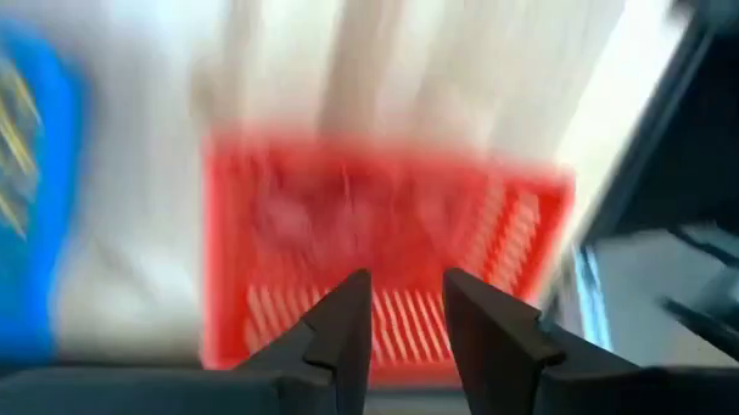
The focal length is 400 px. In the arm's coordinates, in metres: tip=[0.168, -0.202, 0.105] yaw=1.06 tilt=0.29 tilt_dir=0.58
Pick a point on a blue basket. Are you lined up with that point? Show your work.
Blue basket: pixel (16, 272)
Going straight down, the gripper lands at: (336, 165)
Gap right in the image ≈ -0.142 m
Gap up in the image ≈ -0.027 m
Image right, in the arm's axes = (cos(yaw), sin(yaw)) = (cos(1.06), sin(1.06)) = (0.489, 0.872)
Image up, in the arm's axes = (-sin(yaw), cos(yaw)) = (-0.872, 0.489)
Move = gap right · image right + gap up · image up = -0.142 · (0.489, 0.872) + (-0.027) · (-0.872, 0.489) = (-0.046, -0.137) m
Goal = tip + move = (0.168, -0.202) + (-0.046, -0.137) = (0.122, -0.339) m
Length of the move = √((-0.046)² + (-0.137)²) = 0.145 m
Lined up (within 0.02 m)? 0.145 ≥ 0.02, so no
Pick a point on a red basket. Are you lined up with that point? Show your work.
Red basket: pixel (324, 211)
Going straight down, the gripper lands at: (336, 165)
Gap right in the image ≈ -0.008 m
Gap up in the image ≈ -0.025 m
Image right, in the arm's axes = (cos(yaw), sin(yaw)) = (cos(1.06), sin(1.06)) = (0.489, 0.872)
Image up, in the arm's axes = (-sin(yaw), cos(yaw)) = (-0.872, 0.489)
Move = gap right · image right + gap up · image up = -0.008 · (0.489, 0.872) + (-0.025) · (-0.872, 0.489) = (0.018, -0.019) m
Goal = tip + move = (0.168, -0.202) + (0.018, -0.019) = (0.186, -0.221) m
Length of the move = √(0.018² + (-0.019)²) = 0.026 m
Lined up (within 0.02 m)? 0.026 ≥ 0.02, so no
